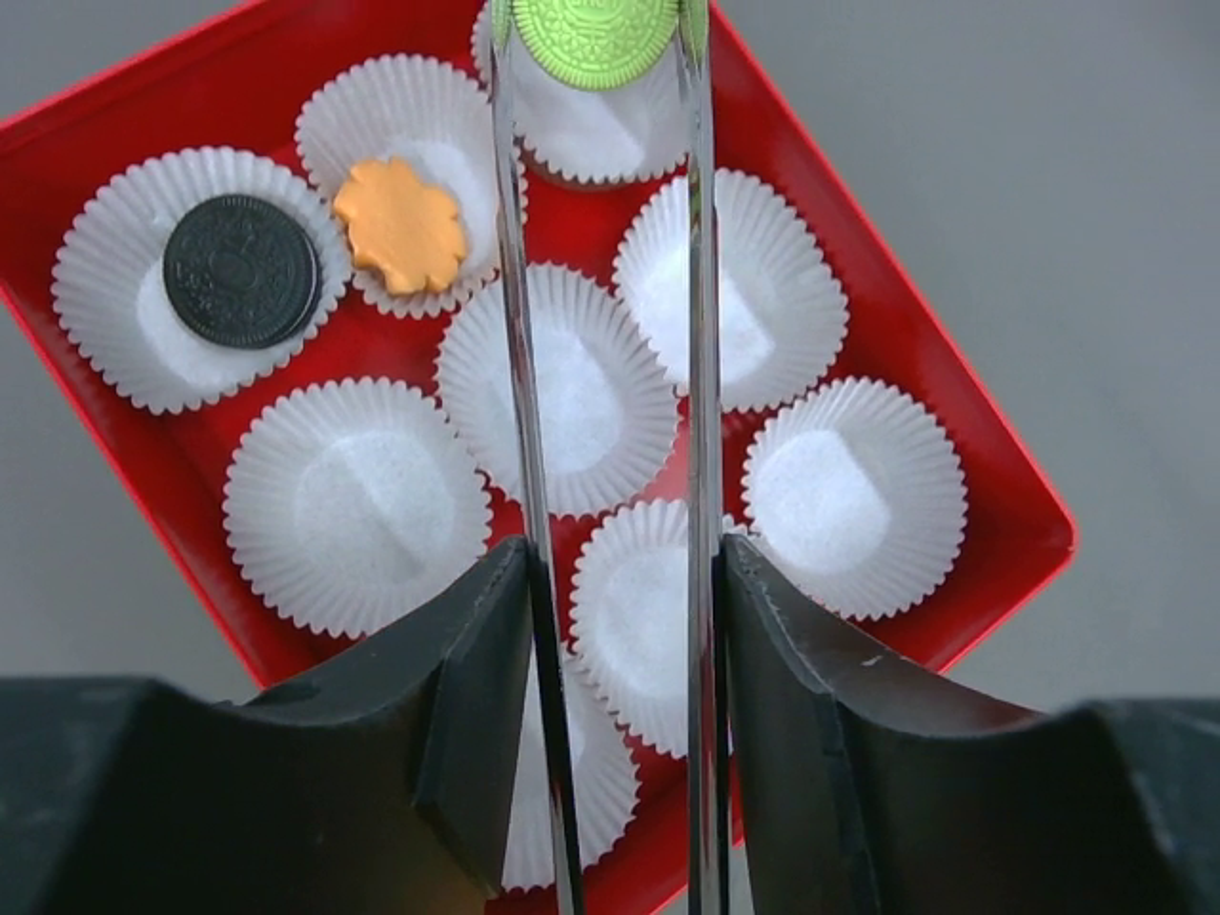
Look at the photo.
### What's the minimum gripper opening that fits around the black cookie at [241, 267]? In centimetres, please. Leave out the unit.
4.7

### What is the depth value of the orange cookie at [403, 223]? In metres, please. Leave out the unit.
0.232

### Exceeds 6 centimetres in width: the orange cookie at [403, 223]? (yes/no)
No.

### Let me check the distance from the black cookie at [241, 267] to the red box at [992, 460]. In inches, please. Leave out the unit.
9.2

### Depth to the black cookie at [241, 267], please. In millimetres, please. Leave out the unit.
224

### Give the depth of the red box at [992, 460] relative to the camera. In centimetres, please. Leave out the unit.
22.1

